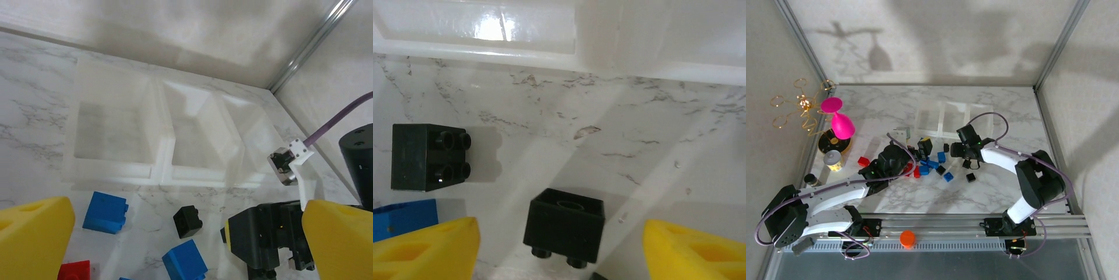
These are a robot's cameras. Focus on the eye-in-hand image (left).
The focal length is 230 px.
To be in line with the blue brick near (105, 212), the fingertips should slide 9 cm to the left.
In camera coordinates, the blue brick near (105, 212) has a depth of 25 cm.
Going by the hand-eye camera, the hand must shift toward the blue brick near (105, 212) down.
